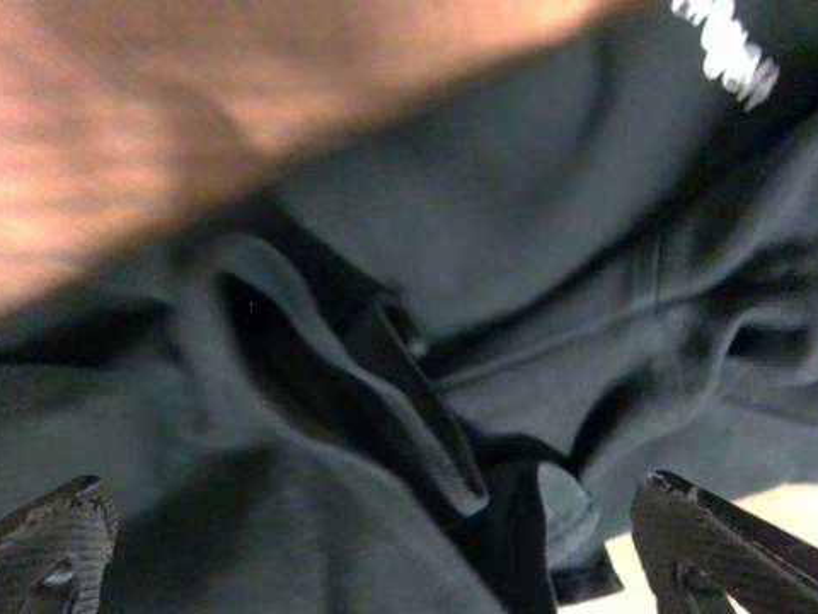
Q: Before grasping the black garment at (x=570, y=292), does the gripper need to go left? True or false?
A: false
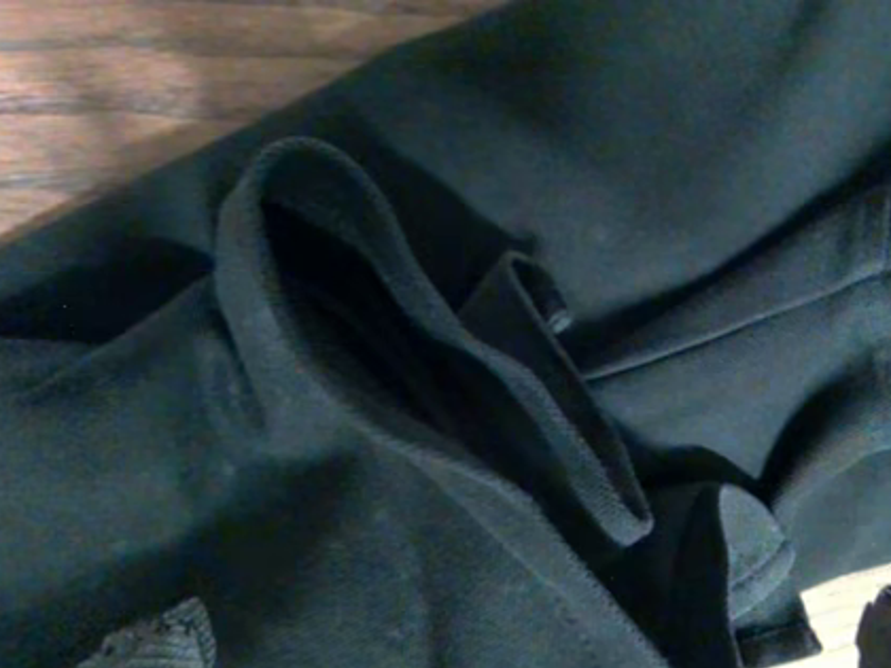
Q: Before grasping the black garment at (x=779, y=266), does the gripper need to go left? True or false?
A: false
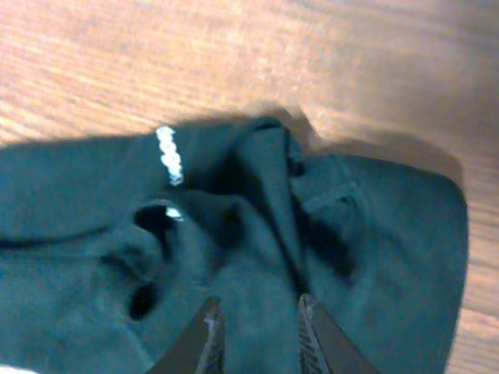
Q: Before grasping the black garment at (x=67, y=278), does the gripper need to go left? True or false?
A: true
